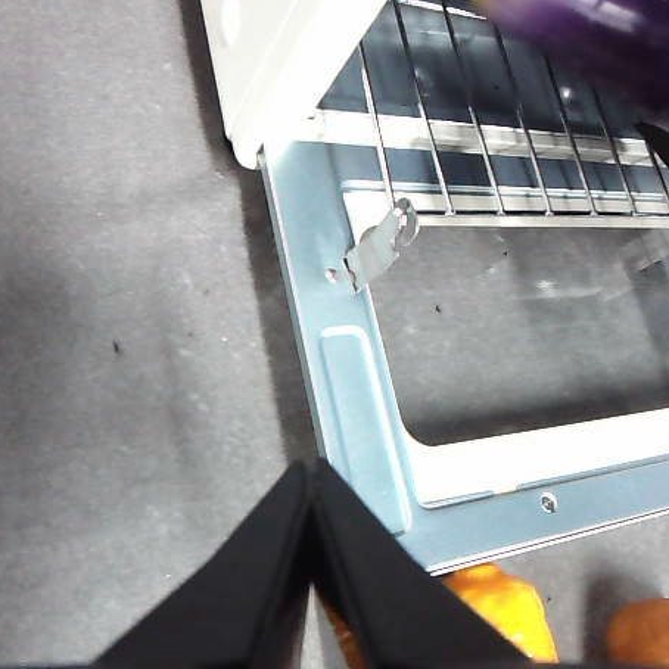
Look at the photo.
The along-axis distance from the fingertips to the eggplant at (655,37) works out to 6.0 inches.
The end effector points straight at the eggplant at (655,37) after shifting 4.7 inches to the right and 3.2 inches up.
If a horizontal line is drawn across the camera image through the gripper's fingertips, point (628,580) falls below it.
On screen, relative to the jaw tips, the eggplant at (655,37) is higher.
